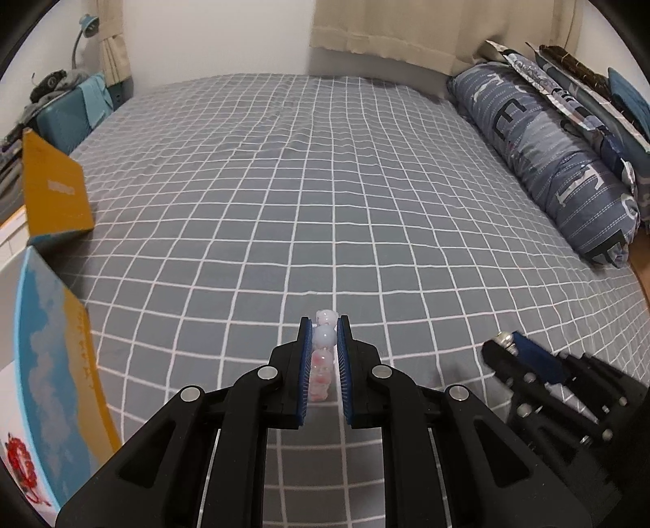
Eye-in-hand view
[INFO] the spot at pixel <451, 273> or the spot at pixel <454, 150> in front: the spot at pixel <451, 273>
[INFO] the spot at pixel <493, 249> observed depth: 32.9 cm
[INFO] measured distance the spot at pixel <493, 249> to the spot at pixel <454, 150>: 40.5 cm
[INFO] further back: the spot at pixel <291, 183> or the spot at pixel <323, 230>: the spot at pixel <291, 183>
[INFO] direct distance the spot at pixel <323, 230>–the spot at pixel <291, 183>: 12.1 cm
[INFO] depth at the spot at pixel <456, 208>: 39.5 cm
[INFO] range to the spot at pixel <449, 246>: 32.1 cm
